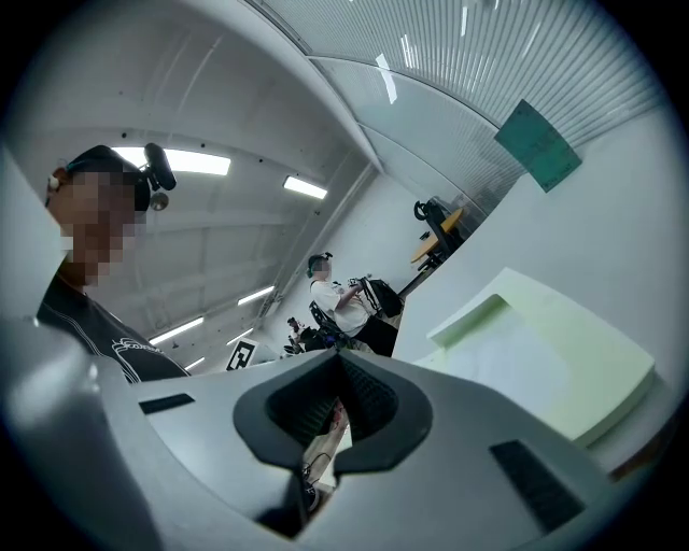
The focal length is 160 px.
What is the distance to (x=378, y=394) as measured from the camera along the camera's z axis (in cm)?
6.7

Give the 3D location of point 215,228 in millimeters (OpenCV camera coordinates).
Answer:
(-2624, -889, 2825)

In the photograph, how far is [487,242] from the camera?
0.552 m

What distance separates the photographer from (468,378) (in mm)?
217

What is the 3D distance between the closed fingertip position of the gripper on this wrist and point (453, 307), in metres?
0.514

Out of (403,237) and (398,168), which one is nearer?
(398,168)

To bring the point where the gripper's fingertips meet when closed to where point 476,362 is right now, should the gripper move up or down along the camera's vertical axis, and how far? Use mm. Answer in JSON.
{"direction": "down", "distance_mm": 116}

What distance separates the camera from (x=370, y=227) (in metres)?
4.374

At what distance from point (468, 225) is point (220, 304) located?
260.68 inches

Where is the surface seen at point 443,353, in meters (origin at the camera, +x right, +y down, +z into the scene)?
(0.244, 0.199, 0.334)

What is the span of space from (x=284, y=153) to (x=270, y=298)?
4.787 metres

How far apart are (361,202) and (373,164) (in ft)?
3.560

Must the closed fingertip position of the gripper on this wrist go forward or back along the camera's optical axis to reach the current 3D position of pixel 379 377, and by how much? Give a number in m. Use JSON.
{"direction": "back", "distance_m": 0.036}

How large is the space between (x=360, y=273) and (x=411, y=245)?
5.437 feet

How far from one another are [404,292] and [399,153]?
11.172 feet

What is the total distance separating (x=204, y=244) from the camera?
2.817 metres

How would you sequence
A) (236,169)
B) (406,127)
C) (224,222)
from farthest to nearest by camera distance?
1. (224,222)
2. (236,169)
3. (406,127)

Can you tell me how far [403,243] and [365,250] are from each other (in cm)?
105.6

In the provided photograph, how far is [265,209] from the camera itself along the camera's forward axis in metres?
3.479

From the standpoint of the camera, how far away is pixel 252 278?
4876 millimetres

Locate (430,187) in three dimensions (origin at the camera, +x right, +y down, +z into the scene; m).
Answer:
(1.389, -1.328, 2.233)

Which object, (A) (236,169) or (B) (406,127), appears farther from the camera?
(A) (236,169)

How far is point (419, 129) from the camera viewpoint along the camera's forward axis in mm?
1010

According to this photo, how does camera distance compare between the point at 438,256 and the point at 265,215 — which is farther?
the point at 265,215

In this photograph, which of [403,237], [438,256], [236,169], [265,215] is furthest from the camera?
[403,237]

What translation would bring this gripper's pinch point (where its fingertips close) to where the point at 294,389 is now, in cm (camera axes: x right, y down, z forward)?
(-1.6, 0.4, -4.0)

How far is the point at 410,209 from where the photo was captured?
386.1 centimetres
